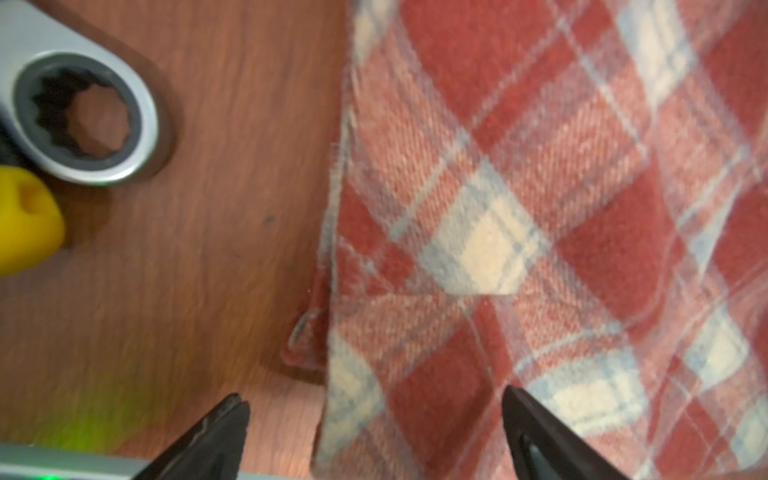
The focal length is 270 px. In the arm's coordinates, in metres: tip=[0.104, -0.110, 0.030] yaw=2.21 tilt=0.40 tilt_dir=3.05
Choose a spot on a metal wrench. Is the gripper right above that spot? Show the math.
Metal wrench: pixel (83, 117)
Going straight down, the gripper lands at: (364, 358)
Gap right in the picture: about -0.086 m
Gap up in the picture: about 0.089 m
Picture right, in the arm's axes = (cos(yaw), sin(yaw)) = (cos(2.21), sin(2.21)) = (-0.597, 0.803)
Picture up, in the arm's axes = (-sin(yaw), cos(yaw)) = (-0.803, -0.597)
Move = gap right * picture right + gap up * picture up = -0.086 * (-0.597, 0.803) + 0.089 * (-0.803, -0.597) = (-0.020, -0.122) m
Goal = tip + move = (0.104, -0.110) + (-0.020, -0.122) = (0.084, -0.232) m
Length of the move = sqrt((-0.020)^2 + (-0.122)^2) = 0.124 m
Lined up (within 0.02 m)? 0.124 >= 0.02, so no
